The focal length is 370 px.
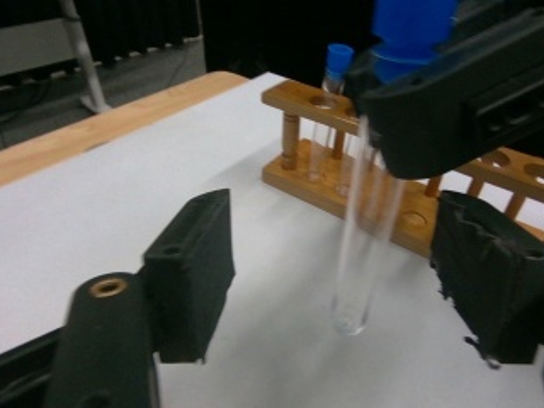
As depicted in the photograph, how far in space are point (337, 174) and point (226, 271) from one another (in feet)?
0.769

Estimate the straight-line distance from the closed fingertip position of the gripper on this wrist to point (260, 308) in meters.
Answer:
0.141

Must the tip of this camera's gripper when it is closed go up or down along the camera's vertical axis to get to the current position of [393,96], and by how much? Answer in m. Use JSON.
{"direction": "up", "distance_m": 0.028}

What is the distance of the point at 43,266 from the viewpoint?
261mm

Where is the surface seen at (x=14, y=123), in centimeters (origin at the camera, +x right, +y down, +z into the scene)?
(-107.3, -33.8, 160.9)

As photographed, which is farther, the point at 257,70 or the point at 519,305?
the point at 257,70

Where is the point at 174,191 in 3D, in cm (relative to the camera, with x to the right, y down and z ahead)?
(-8.3, -1.1, 32.4)

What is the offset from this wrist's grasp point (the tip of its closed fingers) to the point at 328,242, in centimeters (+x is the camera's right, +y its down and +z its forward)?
(2.5, 2.2, 16.8)

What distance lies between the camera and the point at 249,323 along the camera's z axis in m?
0.228

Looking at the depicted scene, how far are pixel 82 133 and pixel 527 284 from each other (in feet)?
1.512

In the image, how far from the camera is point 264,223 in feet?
0.969

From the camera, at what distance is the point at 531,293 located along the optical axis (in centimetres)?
6.3

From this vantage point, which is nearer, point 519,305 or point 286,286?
point 519,305

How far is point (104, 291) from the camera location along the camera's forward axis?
7.3 centimetres

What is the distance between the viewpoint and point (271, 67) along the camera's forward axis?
132.9 centimetres

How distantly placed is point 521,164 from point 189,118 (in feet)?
1.082

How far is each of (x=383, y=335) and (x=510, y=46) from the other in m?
0.190

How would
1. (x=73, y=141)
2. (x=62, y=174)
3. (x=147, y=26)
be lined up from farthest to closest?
1. (x=147, y=26)
2. (x=73, y=141)
3. (x=62, y=174)

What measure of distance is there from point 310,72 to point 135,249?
1045mm

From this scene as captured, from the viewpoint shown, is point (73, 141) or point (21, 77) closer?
point (73, 141)

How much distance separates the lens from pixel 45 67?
1844mm

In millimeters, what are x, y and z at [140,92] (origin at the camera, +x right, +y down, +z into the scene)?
(-633, -540, 1827)

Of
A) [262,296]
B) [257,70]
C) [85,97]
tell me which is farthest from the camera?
[85,97]

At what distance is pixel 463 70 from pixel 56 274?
0.270 metres

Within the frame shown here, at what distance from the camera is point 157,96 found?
0.507 meters

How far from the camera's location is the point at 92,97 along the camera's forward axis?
161.1cm

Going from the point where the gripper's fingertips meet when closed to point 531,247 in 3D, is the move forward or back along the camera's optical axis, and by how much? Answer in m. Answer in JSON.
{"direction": "back", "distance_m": 0.047}
